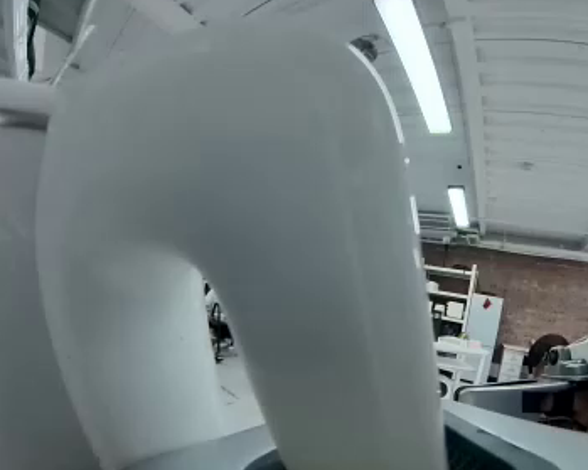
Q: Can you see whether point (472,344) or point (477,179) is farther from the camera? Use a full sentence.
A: For point (472,344) versus point (477,179), the deeper object is point (477,179).
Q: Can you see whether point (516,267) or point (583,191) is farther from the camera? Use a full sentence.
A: For point (516,267) versus point (583,191), the deeper object is point (516,267).
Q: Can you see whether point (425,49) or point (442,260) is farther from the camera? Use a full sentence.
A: For point (425,49) versus point (442,260), the deeper object is point (442,260).
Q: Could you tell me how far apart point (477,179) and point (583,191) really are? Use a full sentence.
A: The distance separating point (477,179) and point (583,191) is roughly 1.44 meters.
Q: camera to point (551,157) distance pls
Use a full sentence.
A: In camera coordinates, point (551,157) has a depth of 1.71 meters.
